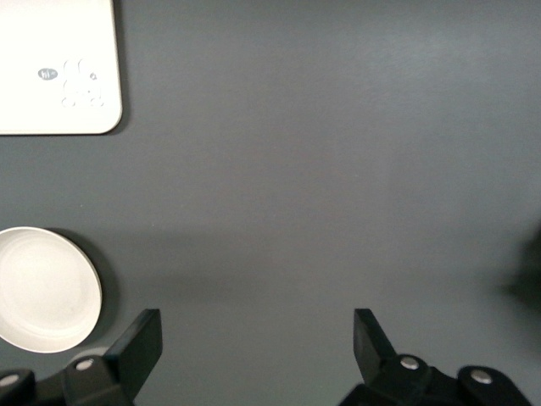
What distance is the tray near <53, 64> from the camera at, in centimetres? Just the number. 44.3
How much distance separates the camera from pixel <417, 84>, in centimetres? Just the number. 41.9
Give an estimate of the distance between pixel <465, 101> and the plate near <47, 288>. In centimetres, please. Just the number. 65.9
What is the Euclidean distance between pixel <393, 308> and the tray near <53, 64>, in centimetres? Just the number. 58.7
